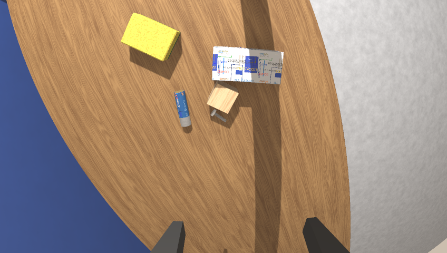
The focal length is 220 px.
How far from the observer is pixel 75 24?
0.36m

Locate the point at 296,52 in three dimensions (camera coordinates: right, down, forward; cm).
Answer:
(14.0, -14.2, 39.4)

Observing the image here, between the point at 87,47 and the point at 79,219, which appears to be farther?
the point at 79,219

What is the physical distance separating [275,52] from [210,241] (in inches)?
21.43

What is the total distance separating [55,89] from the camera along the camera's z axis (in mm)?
411

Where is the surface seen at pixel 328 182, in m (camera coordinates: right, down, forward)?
(0.271, 0.144, 0.515)

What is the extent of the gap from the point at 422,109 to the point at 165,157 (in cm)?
206.6

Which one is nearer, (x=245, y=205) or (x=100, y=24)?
(x=100, y=24)

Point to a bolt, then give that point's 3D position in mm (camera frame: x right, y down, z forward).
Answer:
(217, 115), at (-11, -21, 433)

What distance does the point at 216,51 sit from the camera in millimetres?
339

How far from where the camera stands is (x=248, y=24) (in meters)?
0.37

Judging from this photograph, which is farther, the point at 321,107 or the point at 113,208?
the point at 113,208

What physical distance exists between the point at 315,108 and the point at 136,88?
1.236 ft

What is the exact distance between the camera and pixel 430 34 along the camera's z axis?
3.635 ft

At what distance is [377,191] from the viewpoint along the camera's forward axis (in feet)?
5.49

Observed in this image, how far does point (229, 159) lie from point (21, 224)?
0.52 m

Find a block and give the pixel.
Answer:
[222,96]

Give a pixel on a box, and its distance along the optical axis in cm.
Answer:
(247, 64), 34.8 cm

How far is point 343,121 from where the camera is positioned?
1396mm

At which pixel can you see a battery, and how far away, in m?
[182,108], 0.414 m

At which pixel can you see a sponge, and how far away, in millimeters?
[150,37], 342 millimeters

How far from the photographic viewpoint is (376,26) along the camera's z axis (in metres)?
1.13
